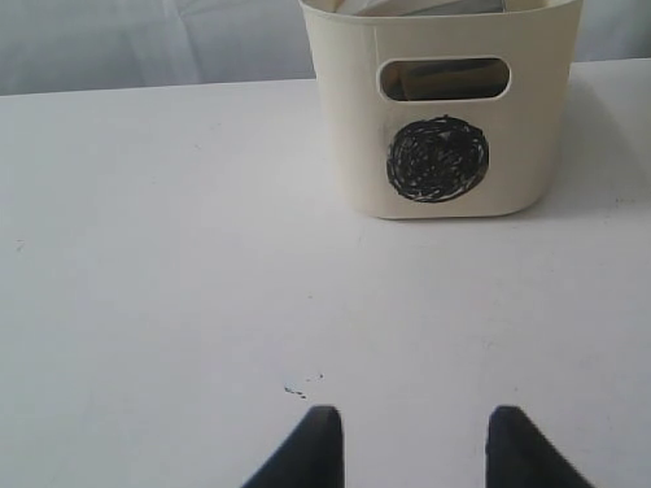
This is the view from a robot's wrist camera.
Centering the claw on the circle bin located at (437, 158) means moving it 0.02 meters right and 0.00 meters up.
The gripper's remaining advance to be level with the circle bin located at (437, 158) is 0.32 meters.
